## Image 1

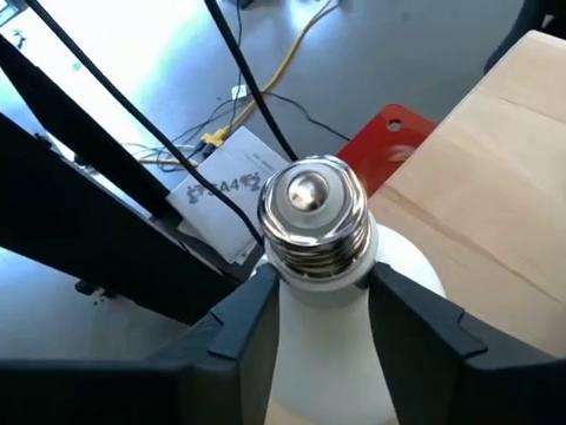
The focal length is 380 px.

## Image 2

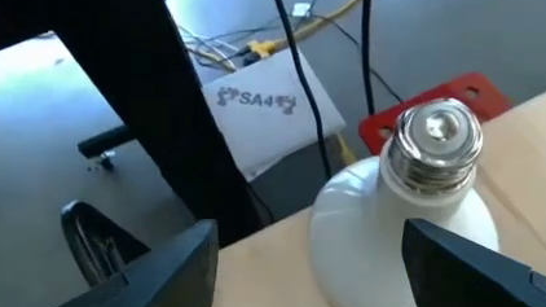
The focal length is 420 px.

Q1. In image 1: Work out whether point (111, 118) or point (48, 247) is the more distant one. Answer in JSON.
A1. {"result": "point (111, 118)"}

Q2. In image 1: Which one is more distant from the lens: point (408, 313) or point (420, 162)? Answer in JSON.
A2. {"result": "point (420, 162)"}

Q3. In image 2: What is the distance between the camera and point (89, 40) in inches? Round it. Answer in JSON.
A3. {"result_in": 12}

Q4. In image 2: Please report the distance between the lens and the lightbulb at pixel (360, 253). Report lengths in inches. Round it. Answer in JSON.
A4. {"result_in": 7}

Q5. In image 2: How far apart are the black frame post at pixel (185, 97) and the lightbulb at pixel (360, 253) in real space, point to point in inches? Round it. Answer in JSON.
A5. {"result_in": 10}

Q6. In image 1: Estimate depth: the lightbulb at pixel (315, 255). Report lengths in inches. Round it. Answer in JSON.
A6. {"result_in": 4}

